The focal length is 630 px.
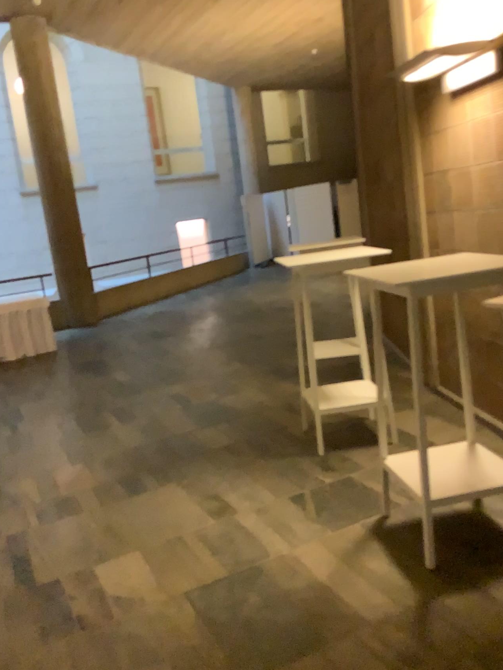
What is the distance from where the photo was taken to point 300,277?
12.0 feet

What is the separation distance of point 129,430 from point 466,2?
136 inches

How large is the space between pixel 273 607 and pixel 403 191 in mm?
3544

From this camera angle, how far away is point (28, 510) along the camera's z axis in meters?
3.49

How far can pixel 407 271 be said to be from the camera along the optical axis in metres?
2.52

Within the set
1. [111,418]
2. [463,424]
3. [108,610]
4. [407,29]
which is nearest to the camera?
[108,610]

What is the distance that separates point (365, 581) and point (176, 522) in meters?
1.05

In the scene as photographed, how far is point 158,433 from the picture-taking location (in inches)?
175

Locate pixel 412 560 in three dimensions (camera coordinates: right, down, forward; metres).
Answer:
(0.66, 0.92, 2.60)

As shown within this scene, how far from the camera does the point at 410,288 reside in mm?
2395

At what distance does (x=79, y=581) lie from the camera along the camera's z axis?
8.99 feet

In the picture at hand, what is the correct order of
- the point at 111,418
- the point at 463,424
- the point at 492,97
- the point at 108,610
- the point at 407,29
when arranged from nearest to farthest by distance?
the point at 108,610 < the point at 463,424 < the point at 492,97 < the point at 407,29 < the point at 111,418

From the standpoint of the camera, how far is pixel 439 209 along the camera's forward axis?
417 cm

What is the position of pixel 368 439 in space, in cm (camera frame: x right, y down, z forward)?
(73, 65, 397)

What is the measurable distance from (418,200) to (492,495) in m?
2.36

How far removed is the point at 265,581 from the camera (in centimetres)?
258

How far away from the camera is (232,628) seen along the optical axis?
2.32 metres

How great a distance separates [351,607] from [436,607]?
1.00 ft

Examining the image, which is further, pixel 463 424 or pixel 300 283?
pixel 300 283

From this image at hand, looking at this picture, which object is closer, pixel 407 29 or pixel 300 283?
pixel 300 283

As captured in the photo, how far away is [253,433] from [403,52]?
9.44ft

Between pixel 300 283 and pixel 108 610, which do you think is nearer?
pixel 108 610

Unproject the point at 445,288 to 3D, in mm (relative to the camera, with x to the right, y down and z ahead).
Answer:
(739, -176, 2396)
